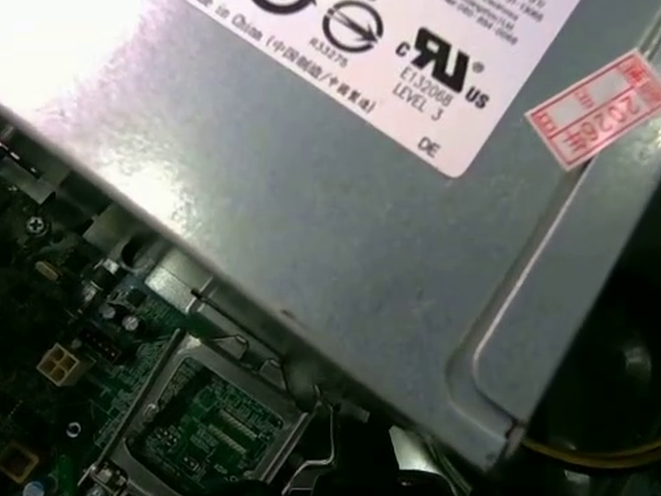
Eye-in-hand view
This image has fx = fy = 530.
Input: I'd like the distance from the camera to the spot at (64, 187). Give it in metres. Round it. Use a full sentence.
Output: The spot at (64, 187) lies at roughly 0.19 metres from the camera.
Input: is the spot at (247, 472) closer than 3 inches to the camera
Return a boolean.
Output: False
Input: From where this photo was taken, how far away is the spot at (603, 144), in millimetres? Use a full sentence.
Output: The spot at (603, 144) sits 50 millimetres from the camera.
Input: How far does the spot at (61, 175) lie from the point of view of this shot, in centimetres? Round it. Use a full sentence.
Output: Looking through the camera, the spot at (61, 175) is about 20 centimetres away.
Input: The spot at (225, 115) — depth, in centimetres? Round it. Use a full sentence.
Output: From the lens, the spot at (225, 115) is about 5 centimetres away.
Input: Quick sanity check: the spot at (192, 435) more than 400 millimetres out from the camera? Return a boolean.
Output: False
